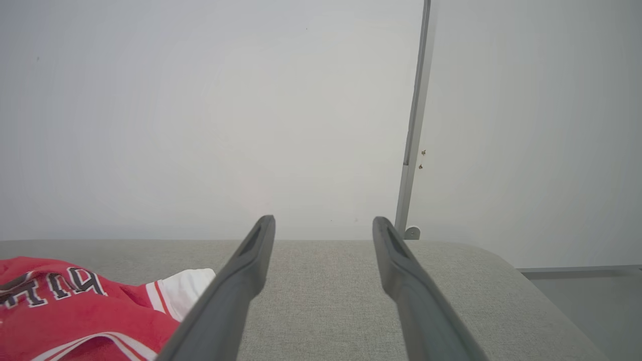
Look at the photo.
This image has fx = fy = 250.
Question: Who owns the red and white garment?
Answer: I can't tell from the photo who owns it.

Question: Which is more close to camera, the point at 457,247 or the point at 144,309?
Answer: the point at 144,309

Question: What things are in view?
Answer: Red and white garment, grey surface, pale wall, metal strip, two gripper fingers.

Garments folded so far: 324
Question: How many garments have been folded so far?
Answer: So far, 324 garments have been folded.

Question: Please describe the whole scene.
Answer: A grey, rounded-cornered surface lies in front of a plain pale wall or panel, with a metal strip running up the right of centre. A piece of clothing with dark lettering lies at the lower left. Two grey gripper fingers reach in from the bottom of the view.

